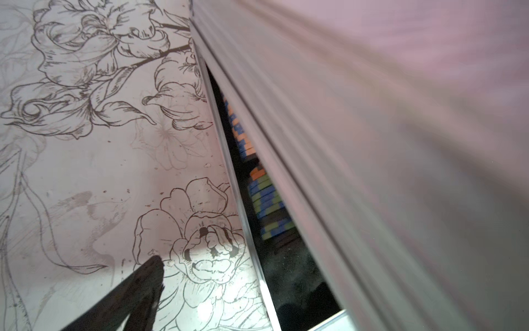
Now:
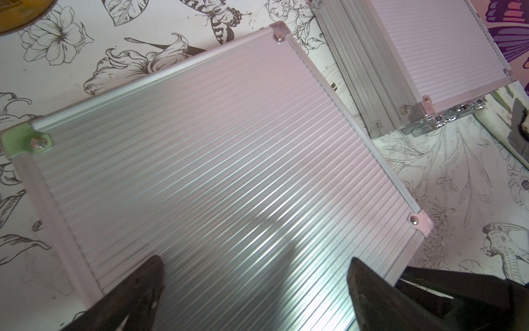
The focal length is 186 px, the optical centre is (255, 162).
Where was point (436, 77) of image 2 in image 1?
out of view
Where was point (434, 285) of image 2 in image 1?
moved
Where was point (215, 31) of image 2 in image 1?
out of view
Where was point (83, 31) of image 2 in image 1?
out of view
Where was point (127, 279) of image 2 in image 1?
on the gripper
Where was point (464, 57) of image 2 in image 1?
out of view
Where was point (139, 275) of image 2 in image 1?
on the gripper
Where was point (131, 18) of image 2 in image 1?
out of view
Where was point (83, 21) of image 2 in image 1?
out of view
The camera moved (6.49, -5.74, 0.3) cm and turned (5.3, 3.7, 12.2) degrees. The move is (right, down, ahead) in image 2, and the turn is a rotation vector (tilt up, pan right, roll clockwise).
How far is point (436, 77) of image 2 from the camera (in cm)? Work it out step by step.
In image 1: out of view, so can't triangulate
Estimated depth ≈ 20.6 cm
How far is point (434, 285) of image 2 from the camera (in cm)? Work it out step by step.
In image 1: it moved, so can't triangulate
Estimated depth ≈ 13.3 cm
